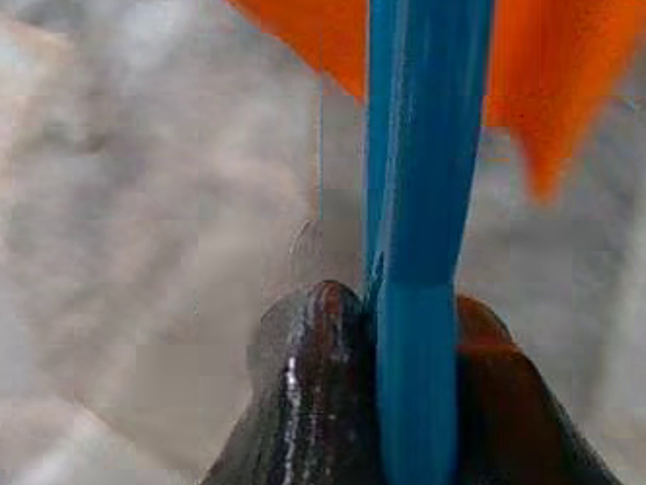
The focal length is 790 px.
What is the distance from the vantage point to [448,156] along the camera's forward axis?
63mm

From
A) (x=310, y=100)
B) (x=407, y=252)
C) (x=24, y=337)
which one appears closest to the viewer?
(x=407, y=252)

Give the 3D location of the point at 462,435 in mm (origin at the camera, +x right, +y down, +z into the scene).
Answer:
(12, 17, 66)

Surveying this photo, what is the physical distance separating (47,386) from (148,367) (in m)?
0.090

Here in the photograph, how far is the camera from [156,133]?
80.3 centimetres

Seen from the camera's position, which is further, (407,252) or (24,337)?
(24,337)

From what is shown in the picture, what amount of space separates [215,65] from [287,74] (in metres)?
0.076

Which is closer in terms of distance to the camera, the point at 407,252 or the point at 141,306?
the point at 407,252

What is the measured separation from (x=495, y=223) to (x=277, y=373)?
2.399 feet

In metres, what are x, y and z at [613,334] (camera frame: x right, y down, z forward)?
(0.278, 0.088, 0.749)

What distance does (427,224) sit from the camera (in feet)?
0.211

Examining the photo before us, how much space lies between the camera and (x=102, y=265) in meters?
0.739

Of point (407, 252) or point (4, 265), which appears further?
point (4, 265)

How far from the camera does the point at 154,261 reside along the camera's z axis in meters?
0.742

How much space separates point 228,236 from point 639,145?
1.423 ft

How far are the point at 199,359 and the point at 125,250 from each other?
13.2 cm

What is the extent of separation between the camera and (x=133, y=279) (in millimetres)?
733

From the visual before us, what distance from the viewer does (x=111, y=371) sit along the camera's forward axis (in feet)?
2.277

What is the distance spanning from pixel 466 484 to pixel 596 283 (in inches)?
29.53

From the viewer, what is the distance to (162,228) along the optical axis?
0.756 meters

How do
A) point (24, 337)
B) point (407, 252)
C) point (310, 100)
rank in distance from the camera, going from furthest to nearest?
point (310, 100), point (24, 337), point (407, 252)

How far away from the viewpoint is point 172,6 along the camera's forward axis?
86.9 cm

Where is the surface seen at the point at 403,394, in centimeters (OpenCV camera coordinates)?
(0.7, 1.3, 6.4)
